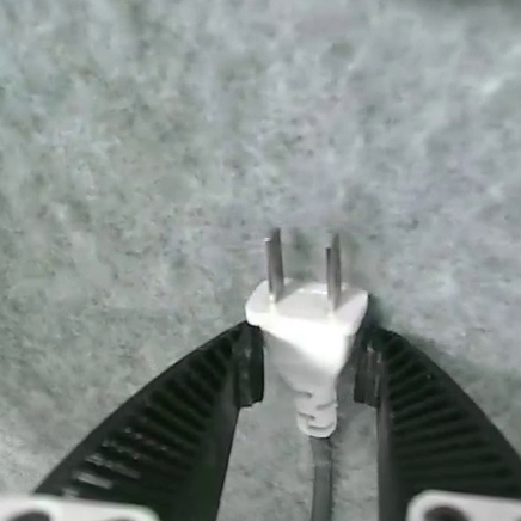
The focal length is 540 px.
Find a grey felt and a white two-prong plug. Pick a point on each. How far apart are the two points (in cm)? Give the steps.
Grey felt: pixel (120, 121), depth ≈ 11.6 cm
White two-prong plug: pixel (308, 320), depth ≈ 10.8 cm
Difference in the image plane ≈ 5.8 cm
Depth difference = 11.6 - 10.8 = 0.8 cm
Straight-line distance = √(difference in the image plane² + depth difference²) = √(5.8² + 0.8²) = 5.9 cm
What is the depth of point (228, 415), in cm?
10.4
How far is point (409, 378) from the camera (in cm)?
10.2
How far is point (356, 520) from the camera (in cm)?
14.5
